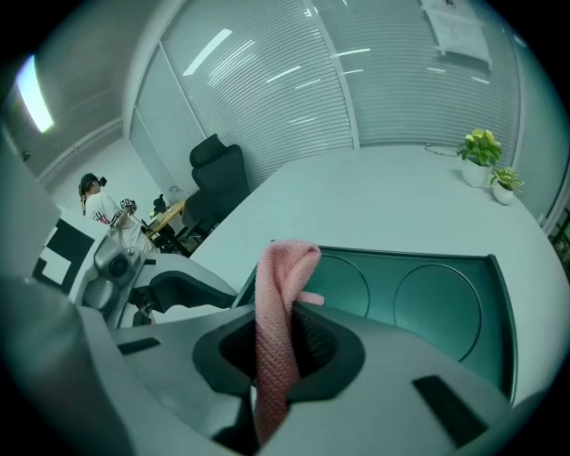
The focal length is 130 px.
How far into the scene is the folded pink cloth located at <279, 329>, counting from the camera? In m, please.

0.068 m

does the point at <261, 207> exceed 0.6 m in distance from the camera

no

What's the camera's distance to the point at <266, 302>? In m, please.

0.073 m

If I'm looking through this camera, how far away is the point at <229, 164>? In m, please.

0.885 m

the camera and the point at <240, 127> more than 0.5 m apart?

yes

Find how much deeper the point at <383, 160> is than the point at <331, 208> in this image. In m, please.

0.105 m

From this vantage point, how far off is the point at <236, 155>? In m, please.

0.864 m

